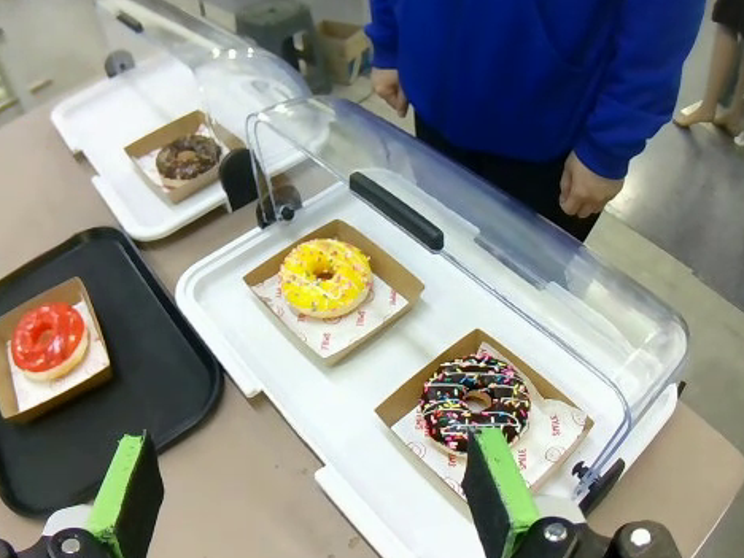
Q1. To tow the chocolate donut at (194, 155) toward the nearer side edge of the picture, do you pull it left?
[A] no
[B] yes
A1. B

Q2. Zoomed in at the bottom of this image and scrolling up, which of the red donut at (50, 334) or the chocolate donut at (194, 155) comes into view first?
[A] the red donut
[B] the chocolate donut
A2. A

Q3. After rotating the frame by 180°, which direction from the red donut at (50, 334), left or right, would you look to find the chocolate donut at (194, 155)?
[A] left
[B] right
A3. A

